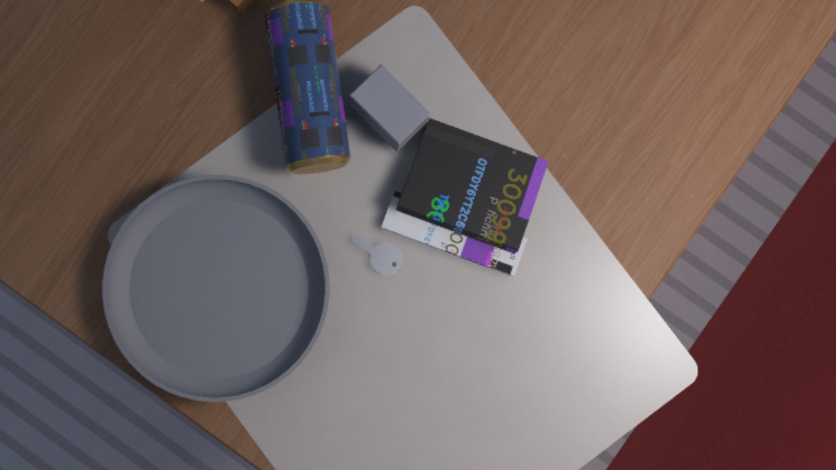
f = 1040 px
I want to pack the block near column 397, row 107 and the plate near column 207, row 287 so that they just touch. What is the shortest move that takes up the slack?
roughly 9.3 cm
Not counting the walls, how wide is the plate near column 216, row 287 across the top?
roughly 17.6 cm
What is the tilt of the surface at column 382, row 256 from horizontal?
roughly 0°
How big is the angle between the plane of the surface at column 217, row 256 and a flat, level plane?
roughly 0°
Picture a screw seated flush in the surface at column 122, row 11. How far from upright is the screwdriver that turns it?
roughly 0°
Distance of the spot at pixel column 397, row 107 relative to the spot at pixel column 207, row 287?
roughly 21.4 cm
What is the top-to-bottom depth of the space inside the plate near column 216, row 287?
roughly 1.8 cm
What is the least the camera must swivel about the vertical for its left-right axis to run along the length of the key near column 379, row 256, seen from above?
roughly 34°
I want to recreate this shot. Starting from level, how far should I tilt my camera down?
roughly 84°
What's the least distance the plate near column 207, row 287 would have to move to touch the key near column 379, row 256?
roughly 2.9 cm
